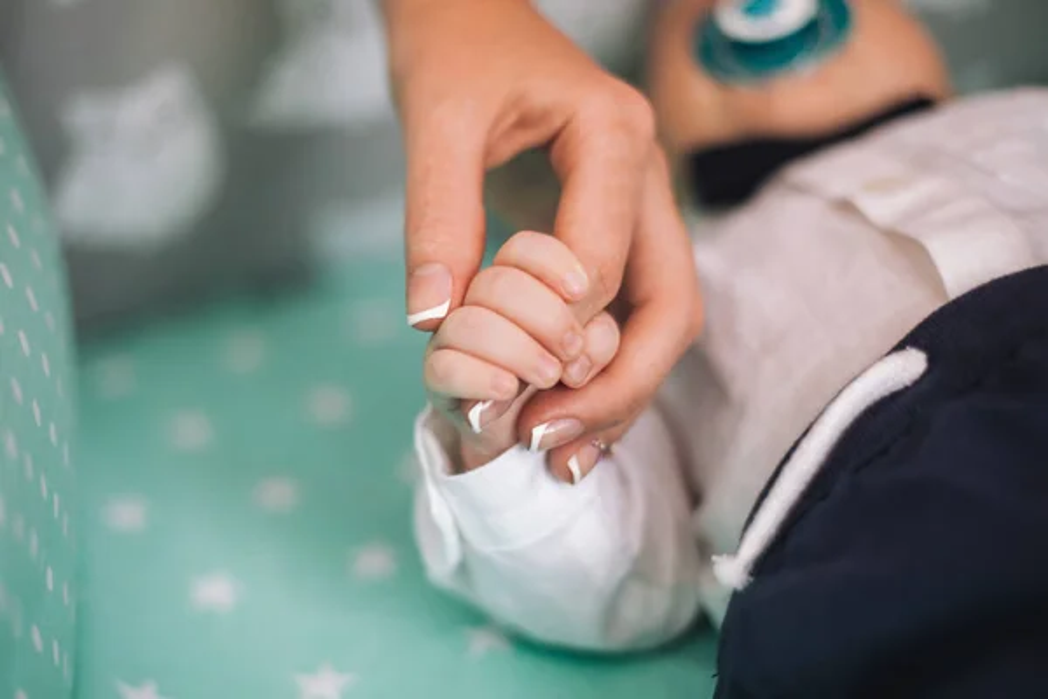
Input: Please report the distance between the lens and the white sleeve cuff. Use mm. Just the number.
Output: 480
Input: Find the distance between the surface at 524,567 and the camera. Use mm. Just the number.
Output: 496
Input: In this picture, how far from the camera is the surface at 470,110, in mm? Just the number.
Output: 481
Input: what is distance of the surface at 421,151 to the camera
Use mm. Just the number.
Output: 473
Input: Estimate, in the real 3D scene, the distance from the white sleeve cuff @ 498,495 to the surface at 917,366. Use mm. Just the number.
Output: 121
Input: What's the camera depth reading for the surface at 917,366, in mm? Just the number.
Output: 456
